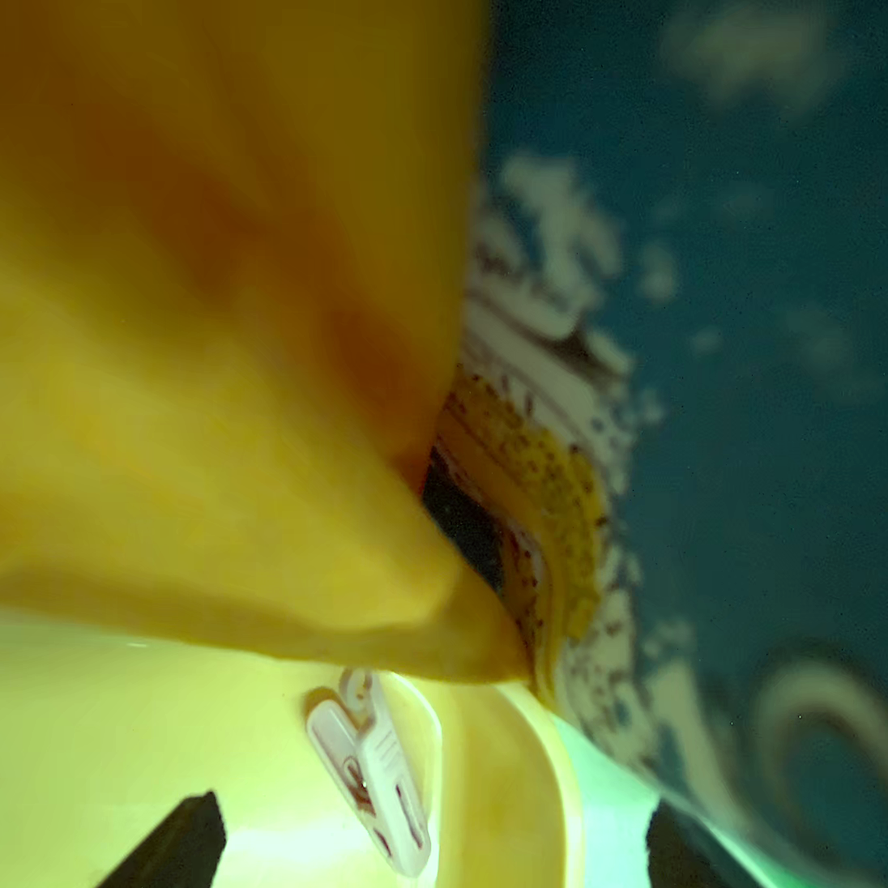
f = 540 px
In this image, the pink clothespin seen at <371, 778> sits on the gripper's left.
